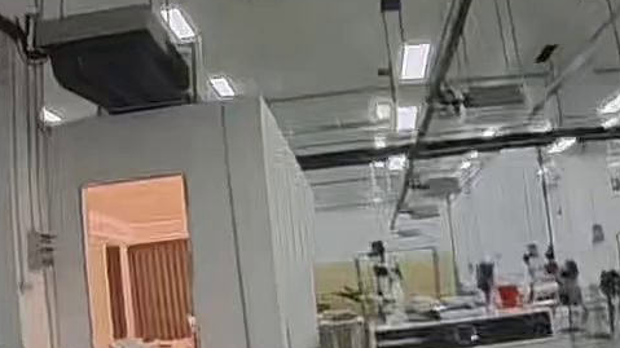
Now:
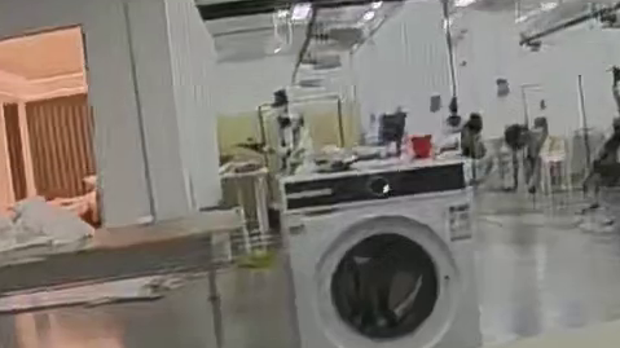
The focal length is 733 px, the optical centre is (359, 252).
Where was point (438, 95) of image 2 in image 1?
[534, 243]
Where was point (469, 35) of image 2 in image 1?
[563, 182]
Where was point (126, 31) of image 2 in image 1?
[226, 179]
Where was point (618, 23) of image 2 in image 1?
out of view
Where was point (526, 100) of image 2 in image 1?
out of view
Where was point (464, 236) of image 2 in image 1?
out of view
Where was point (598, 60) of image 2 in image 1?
out of view
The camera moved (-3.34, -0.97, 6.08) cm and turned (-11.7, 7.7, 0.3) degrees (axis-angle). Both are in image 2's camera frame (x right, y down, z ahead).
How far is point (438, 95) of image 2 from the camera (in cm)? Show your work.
In image 1: (534, 243)
Lens distortion: small
Without the rotation = (534, 243) rotated by (11.7, -7.7, -0.3) degrees = (435, 92)
Parallax in x = 435 - 438 = -3 px, too small to triangulate
Estimated depth ~ 874.8 cm
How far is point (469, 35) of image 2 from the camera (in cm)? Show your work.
In image 1: (563, 182)
Lens distortion: too large to triangulate
Estimated depth ~ 872.4 cm
